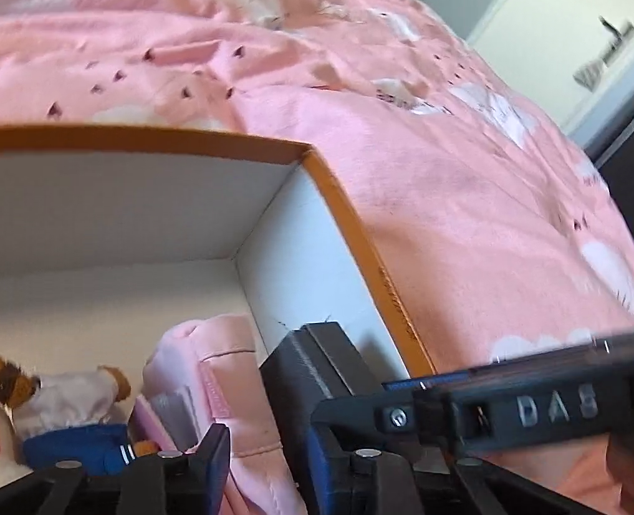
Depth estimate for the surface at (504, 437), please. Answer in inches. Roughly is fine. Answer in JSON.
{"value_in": 4}
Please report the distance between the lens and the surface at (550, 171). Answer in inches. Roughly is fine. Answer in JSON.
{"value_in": 31}
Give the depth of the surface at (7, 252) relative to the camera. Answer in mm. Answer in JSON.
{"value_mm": 219}
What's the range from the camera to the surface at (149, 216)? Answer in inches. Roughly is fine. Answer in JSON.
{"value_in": 10}
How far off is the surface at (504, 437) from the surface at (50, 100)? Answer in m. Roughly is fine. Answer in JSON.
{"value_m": 0.35}
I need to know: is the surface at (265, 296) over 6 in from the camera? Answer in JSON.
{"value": true}
